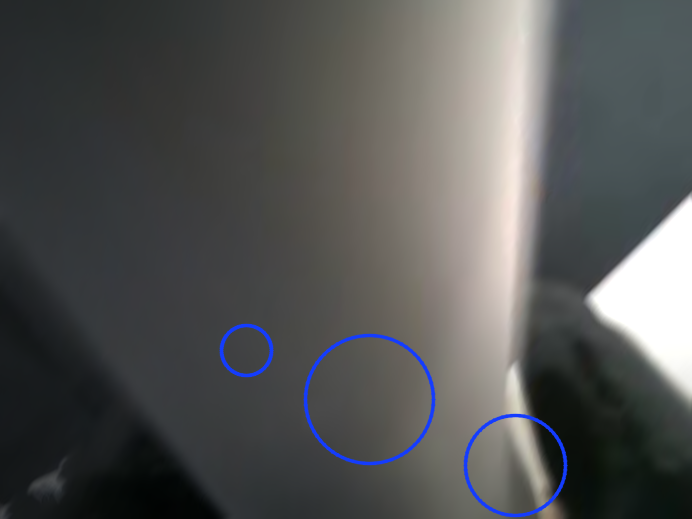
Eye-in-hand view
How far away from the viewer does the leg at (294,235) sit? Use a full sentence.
From the lens, the leg at (294,235) is about 47 millimetres away.
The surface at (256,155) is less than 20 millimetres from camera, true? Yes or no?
No
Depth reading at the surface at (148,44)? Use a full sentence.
The distance between the lens and the surface at (148,44) is 37 millimetres.
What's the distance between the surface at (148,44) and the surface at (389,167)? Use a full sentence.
As the crow flies, the surface at (148,44) to the surface at (389,167) is 20 millimetres.
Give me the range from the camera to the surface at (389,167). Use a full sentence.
Relative to the camera, the surface at (389,167) sits at a depth of 41 millimetres.
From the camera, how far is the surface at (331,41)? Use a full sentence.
In camera coordinates, the surface at (331,41) has a depth of 37 millimetres.
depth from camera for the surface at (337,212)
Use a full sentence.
The surface at (337,212) lies at roughly 43 millimetres from the camera.
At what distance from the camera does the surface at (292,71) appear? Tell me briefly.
The depth of the surface at (292,71) is 40 millimetres.
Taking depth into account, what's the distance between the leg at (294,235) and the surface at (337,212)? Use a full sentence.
The real-world distance between the leg at (294,235) and the surface at (337,212) is approximately 6 millimetres.
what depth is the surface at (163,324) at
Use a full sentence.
The photo places the surface at (163,324) at a depth of 49 millimetres.
